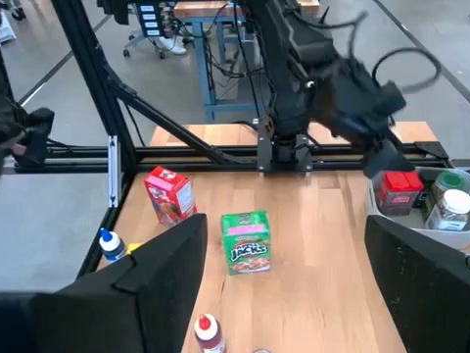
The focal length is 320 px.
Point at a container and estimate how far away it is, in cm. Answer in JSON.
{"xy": [447, 219], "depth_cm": 53.4}
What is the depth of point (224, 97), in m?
2.209
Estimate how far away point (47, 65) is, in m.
3.112
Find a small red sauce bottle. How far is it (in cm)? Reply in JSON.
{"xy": [208, 332], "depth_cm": 39.8}
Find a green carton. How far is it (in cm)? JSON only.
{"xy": [245, 226], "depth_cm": 48.0}
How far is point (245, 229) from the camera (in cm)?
47.6
